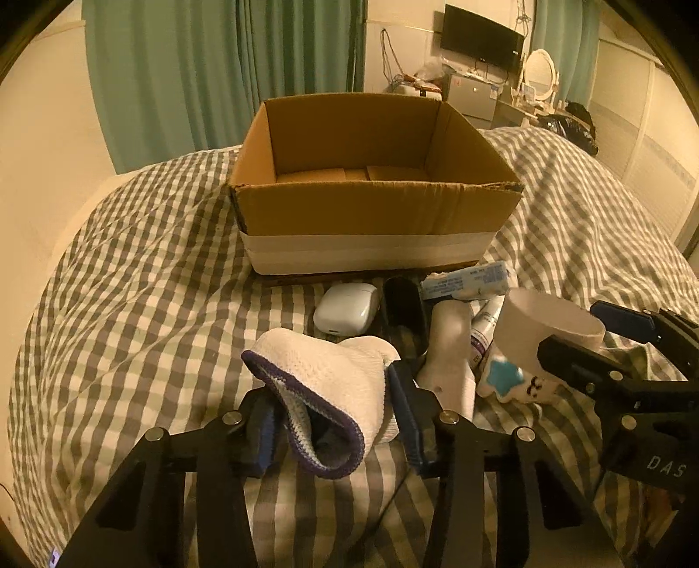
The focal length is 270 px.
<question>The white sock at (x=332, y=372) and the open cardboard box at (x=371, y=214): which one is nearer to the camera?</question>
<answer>The white sock sits closer.</answer>
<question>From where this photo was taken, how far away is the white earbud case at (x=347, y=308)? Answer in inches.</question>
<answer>The white earbud case at (x=347, y=308) sits about 8.1in away.</answer>
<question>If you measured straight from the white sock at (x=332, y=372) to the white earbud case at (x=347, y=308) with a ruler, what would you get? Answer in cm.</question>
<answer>11.4cm</answer>
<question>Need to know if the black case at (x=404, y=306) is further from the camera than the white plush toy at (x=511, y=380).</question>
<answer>Yep</answer>
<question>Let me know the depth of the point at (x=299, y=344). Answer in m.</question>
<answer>Looks like 0.097m.</answer>
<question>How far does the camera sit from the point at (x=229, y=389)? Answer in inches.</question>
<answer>Looks like 5.8in.</answer>
